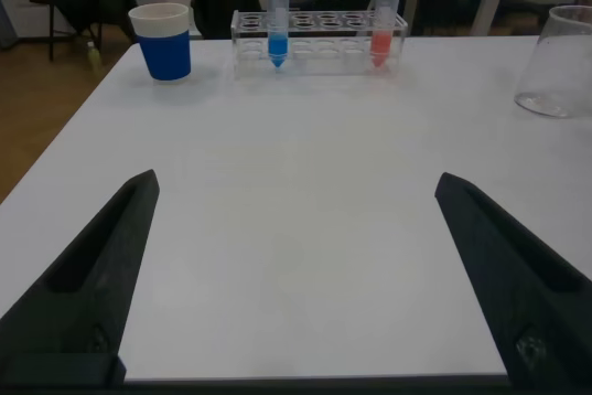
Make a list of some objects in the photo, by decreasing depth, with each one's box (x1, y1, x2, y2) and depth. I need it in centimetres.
1. yellow bottle: [87, 41, 104, 77]; 212.6 cm
2. clear test tube rack: [232, 11, 408, 78]; 57.7 cm
3. tube with red liquid: [370, 0, 399, 68]; 50.5 cm
4. tube with blue liquid: [268, 0, 289, 67]; 46.9 cm
5. blue and white cup: [129, 3, 191, 82]; 44.6 cm

